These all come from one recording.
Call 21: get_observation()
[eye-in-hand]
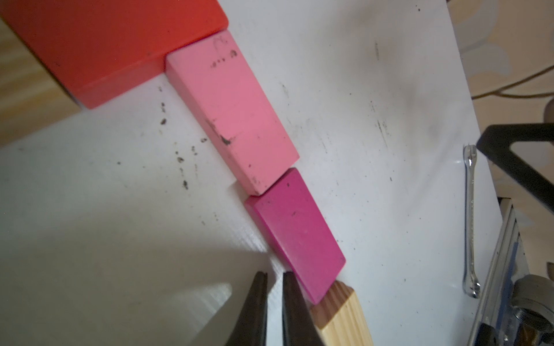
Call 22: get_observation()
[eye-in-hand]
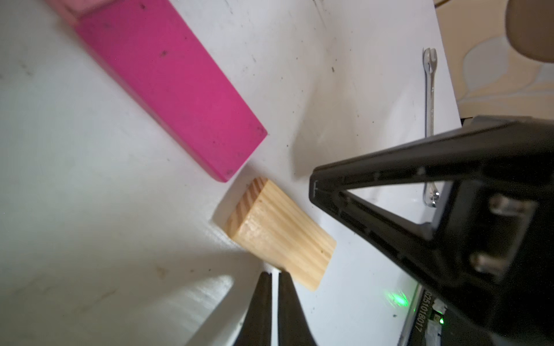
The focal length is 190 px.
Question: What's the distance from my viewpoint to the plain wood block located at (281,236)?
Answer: Approx. 9.1 centimeters.

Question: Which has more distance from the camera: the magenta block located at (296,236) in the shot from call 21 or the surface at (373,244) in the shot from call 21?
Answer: The surface at (373,244) in the shot from call 21.

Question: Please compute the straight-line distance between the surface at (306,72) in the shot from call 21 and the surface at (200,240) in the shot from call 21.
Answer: Approx. 10.3 centimeters.

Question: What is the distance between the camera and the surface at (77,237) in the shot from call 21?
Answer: Approx. 6.5 centimeters.

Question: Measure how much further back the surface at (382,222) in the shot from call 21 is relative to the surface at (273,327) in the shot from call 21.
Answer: Approx. 4.7 centimeters.

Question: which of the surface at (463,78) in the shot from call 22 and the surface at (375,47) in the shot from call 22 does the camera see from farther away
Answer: The surface at (463,78) in the shot from call 22.

